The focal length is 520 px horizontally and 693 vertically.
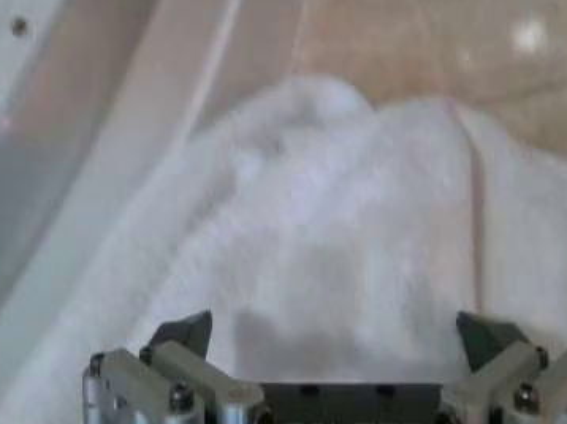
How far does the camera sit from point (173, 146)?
394 millimetres

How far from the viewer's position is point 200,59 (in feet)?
1.304

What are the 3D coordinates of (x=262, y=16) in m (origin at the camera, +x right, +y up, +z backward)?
(-0.018, 0.128, -0.442)

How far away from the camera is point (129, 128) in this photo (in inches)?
14.46

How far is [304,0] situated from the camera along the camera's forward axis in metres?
0.491

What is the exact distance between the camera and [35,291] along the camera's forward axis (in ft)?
1.189

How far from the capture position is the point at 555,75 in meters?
0.346

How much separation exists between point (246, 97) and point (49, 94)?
0.515 feet

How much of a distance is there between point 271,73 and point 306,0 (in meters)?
0.080

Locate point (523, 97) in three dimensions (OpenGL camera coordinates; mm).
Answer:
(171, 61, -354)

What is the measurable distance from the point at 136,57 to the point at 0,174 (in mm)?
103

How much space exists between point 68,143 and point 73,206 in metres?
0.034

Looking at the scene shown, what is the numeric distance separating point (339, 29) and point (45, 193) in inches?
10.46

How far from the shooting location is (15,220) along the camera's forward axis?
1.112 ft

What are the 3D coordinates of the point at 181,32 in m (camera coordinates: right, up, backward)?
(-0.076, 0.101, -0.383)

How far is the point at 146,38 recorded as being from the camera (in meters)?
0.365

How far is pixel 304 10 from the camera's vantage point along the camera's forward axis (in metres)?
0.490

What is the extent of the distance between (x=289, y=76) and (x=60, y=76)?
204mm
